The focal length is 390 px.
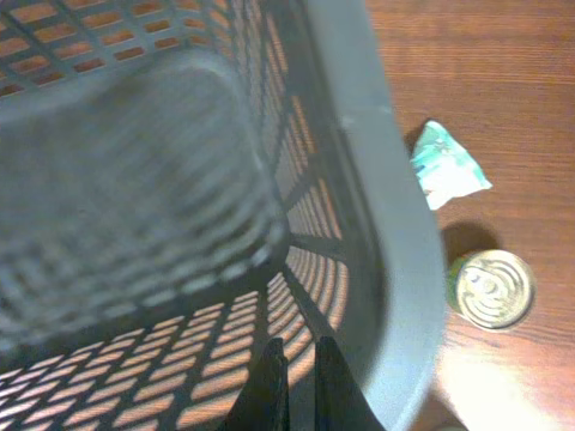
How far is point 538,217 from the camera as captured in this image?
0.389 meters

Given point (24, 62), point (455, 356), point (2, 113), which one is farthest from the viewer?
point (455, 356)

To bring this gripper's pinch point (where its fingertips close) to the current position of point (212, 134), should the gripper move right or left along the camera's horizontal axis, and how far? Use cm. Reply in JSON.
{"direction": "left", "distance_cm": 7.2}

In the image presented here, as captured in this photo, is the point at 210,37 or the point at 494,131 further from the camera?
the point at 494,131

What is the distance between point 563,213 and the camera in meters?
0.389

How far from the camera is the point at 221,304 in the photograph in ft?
1.155

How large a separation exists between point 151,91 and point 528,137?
377 millimetres

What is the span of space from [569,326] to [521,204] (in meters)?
0.135

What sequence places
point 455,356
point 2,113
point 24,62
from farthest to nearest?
1. point 455,356
2. point 2,113
3. point 24,62

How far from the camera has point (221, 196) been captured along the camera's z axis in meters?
0.359

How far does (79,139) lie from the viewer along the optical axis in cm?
35.7

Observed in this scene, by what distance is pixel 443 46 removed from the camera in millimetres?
396

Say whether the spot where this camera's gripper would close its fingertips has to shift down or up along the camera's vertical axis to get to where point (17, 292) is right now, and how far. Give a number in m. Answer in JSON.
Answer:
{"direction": "down", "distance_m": 0.035}

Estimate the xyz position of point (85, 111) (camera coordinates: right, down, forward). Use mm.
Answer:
(-180, -93, 354)

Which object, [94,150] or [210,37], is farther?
[94,150]

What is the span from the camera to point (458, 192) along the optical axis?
1.191 ft

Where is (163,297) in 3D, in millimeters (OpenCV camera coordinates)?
(-113, 75, 360)

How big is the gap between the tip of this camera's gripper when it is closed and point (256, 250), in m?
0.265

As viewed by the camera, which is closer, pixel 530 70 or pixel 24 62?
pixel 24 62

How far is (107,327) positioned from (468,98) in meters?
0.417

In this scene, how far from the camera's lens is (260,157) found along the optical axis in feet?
1.143

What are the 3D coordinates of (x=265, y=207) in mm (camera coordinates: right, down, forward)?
(-20, -7, 356)

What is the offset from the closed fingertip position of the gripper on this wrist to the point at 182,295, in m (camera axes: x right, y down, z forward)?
(-0.099, 0.038, 0.265)

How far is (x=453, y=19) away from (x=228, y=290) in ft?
1.177

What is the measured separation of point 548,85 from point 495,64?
0.199 feet

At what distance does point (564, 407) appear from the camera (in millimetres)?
382

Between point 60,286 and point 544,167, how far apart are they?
1.598ft
